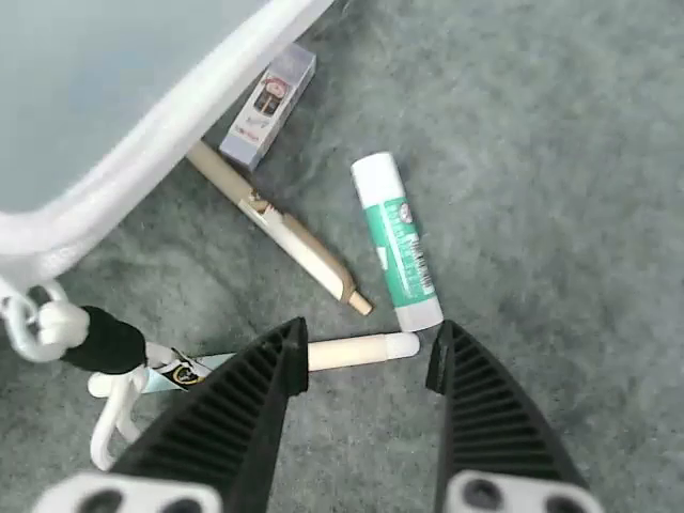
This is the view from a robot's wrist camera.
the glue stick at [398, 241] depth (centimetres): 21.6
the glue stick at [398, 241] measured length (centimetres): 8.2
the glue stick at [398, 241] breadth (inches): 0.8
